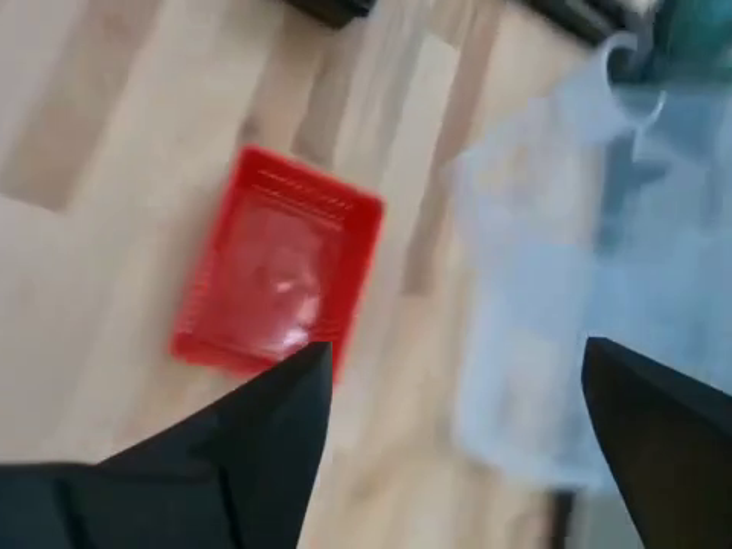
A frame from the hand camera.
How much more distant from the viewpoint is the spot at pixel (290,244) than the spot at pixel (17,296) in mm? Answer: 68 mm.
